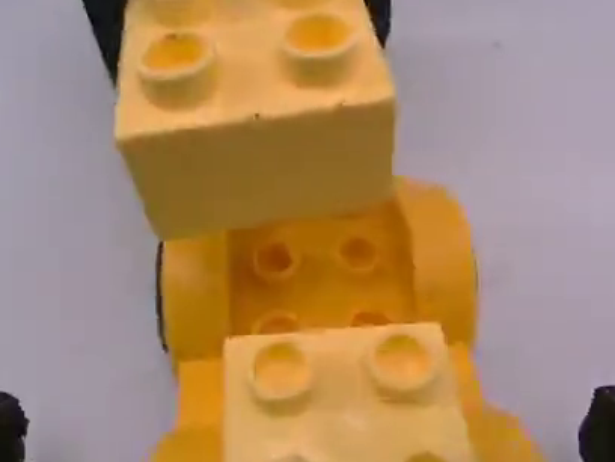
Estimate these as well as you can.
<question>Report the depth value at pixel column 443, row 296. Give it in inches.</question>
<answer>approximately 4.2 in</answer>
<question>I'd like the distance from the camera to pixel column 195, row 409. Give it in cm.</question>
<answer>approximately 9.4 cm</answer>
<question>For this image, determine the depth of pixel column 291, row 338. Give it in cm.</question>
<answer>approximately 8.1 cm</answer>
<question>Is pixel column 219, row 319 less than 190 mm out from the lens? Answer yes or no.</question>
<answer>yes</answer>
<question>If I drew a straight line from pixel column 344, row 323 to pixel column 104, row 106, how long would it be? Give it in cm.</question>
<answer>approximately 11.6 cm</answer>
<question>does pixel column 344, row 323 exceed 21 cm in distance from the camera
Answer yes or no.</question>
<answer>no</answer>
